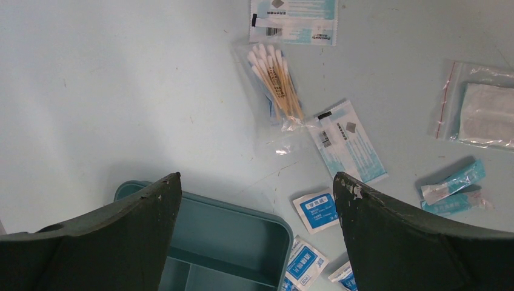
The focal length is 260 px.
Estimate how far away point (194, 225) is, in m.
0.326
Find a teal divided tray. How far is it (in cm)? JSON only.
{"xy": [229, 251], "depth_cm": 32.3}
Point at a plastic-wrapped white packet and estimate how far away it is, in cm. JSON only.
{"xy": [314, 205], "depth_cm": 31.3}
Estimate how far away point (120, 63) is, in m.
0.331
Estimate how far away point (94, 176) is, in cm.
33.8
